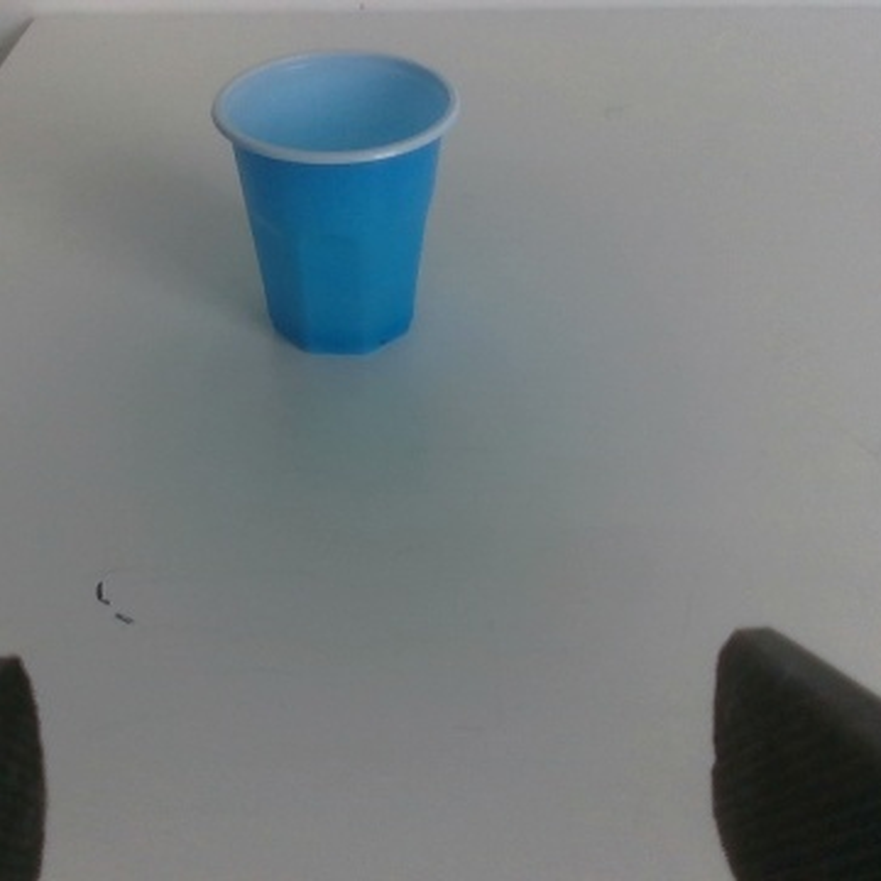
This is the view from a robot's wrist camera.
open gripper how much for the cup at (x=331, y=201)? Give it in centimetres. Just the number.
6.0
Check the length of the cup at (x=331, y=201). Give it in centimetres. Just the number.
9.5
